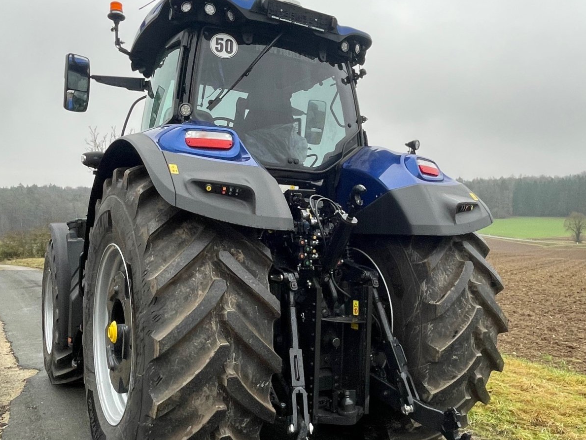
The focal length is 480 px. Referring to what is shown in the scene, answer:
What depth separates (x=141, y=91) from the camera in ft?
12.6

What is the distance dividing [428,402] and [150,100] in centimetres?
265

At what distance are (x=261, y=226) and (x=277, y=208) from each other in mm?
106

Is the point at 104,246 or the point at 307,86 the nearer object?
the point at 104,246

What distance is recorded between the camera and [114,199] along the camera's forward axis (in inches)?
91.4

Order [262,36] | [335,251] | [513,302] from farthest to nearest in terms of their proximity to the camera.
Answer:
[513,302] → [262,36] → [335,251]

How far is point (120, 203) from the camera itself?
2.23 meters

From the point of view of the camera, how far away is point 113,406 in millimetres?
2498

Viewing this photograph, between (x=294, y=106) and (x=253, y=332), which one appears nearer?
(x=253, y=332)

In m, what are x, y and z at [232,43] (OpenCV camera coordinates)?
(-0.35, -1.02, 2.85)

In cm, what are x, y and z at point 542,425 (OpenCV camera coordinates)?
(160, 131, 302)

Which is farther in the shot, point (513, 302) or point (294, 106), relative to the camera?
point (513, 302)

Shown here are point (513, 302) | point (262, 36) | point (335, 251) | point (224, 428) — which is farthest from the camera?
point (513, 302)

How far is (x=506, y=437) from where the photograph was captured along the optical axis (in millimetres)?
2876

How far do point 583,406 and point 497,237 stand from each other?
6692 centimetres

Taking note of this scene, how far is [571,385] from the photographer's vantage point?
422 centimetres

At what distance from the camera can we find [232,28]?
9.32ft

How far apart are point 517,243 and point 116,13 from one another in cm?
6070

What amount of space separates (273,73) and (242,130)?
0.41 metres

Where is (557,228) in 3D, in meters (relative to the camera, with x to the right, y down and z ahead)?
(38.56, 1.25, 69.66)

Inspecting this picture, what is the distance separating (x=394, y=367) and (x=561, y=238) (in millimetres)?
69918

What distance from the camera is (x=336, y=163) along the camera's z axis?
121 inches

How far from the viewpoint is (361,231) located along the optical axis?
2687 millimetres
